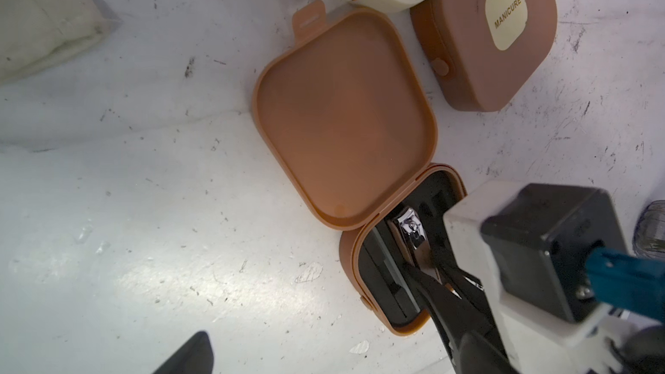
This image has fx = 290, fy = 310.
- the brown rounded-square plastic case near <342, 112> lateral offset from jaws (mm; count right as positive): +1
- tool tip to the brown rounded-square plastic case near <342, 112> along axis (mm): 115
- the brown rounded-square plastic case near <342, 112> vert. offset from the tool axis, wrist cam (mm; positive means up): +45
